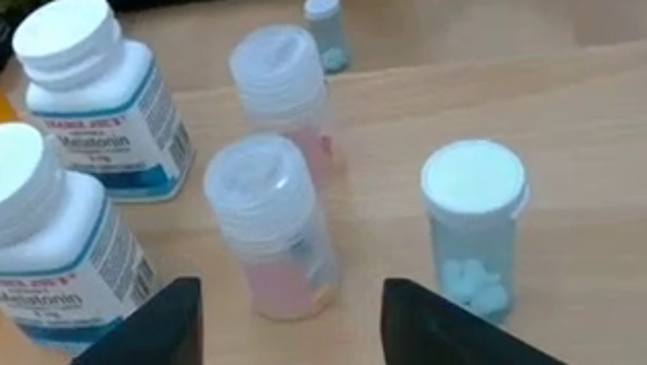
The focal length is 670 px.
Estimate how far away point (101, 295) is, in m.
0.220
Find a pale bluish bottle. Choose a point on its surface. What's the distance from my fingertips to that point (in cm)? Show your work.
Where the fingertips would meet: at (289, 315), depth ≈ 11.0 cm
Pale bluish bottle: at (472, 178), depth ≈ 17.4 cm
Forward = object depth - fingertip depth = 17.4 - 11.0 = 6.4 cm
Right of the fingertips ≈ 5.4 cm
Down from the fingertips ≈ -2.4 cm
Distance = sqrt(forward^2 + right^2 + down^2) = sqrt(6.4^2 + 5.4^2 + (-2.4)^2) = 8.7 cm
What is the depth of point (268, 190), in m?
0.193
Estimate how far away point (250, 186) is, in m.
0.195
